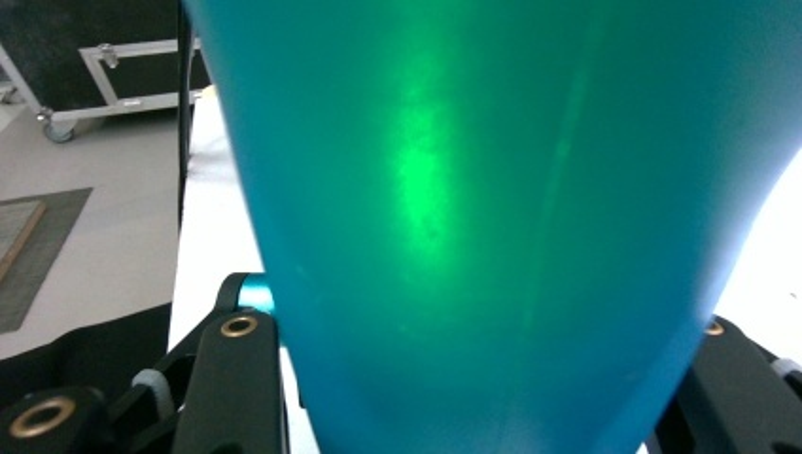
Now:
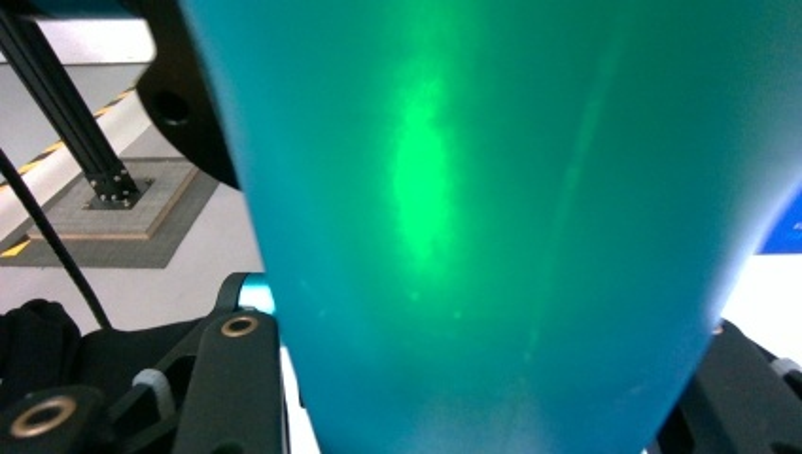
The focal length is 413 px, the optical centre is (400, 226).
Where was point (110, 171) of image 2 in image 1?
out of view
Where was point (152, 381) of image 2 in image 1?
on the gripper
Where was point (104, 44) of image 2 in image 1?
out of view
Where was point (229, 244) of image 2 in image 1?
[103, 284]
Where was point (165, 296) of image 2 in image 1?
hidden
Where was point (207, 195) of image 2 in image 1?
[62, 236]
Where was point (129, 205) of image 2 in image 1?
out of view
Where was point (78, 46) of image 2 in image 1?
out of view
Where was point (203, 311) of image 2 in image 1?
hidden
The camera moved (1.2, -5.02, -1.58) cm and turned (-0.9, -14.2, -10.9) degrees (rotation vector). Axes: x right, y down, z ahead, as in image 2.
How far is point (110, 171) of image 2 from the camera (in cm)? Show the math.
Match in image 1: out of view, so can't triangulate
Estimated depth ≈ 149.8 cm
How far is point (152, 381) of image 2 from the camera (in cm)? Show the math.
Match in image 1: it moves with the camera, so can't triangulate
Estimated depth ≈ 6.9 cm
